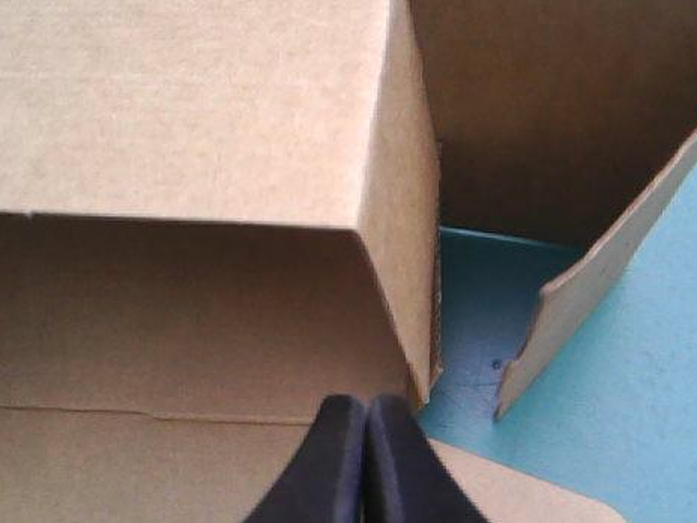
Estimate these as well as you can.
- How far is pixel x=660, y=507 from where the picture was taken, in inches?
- About 12.0 in.
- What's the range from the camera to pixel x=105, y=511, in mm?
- About 318 mm.
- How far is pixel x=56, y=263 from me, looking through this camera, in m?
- About 0.371 m.
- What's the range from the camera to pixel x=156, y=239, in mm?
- About 369 mm.
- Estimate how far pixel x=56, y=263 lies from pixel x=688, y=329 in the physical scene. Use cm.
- About 30.0 cm.
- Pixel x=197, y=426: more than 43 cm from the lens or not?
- Nope.
